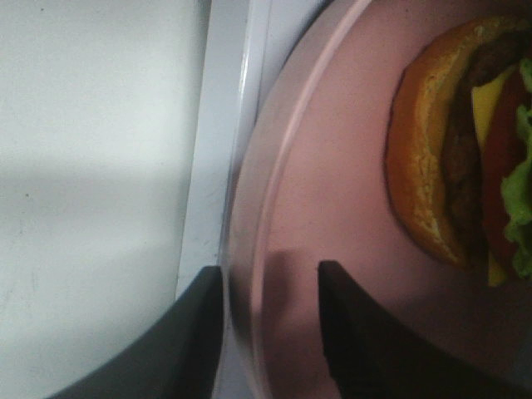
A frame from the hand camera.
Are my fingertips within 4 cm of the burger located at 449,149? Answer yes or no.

no

